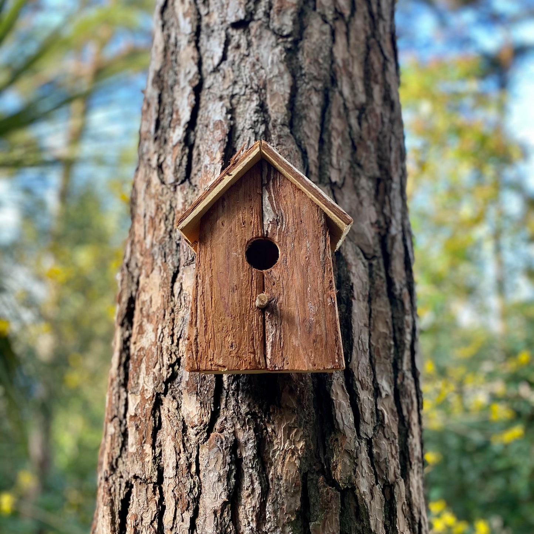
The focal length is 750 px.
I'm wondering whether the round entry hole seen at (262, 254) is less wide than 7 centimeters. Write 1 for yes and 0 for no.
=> 1
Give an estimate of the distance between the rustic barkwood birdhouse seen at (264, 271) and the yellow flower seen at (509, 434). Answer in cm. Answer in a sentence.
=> It comes to 85.9 centimeters.
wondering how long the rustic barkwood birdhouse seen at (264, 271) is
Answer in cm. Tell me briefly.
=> Probably 19.6 centimeters.
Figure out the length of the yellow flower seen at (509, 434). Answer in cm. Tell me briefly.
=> close to 6.7 centimeters
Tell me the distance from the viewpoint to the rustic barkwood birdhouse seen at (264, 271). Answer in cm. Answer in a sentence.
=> It's about 63.3 centimeters away.
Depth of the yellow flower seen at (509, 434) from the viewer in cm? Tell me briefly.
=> 131.7 centimeters or so.
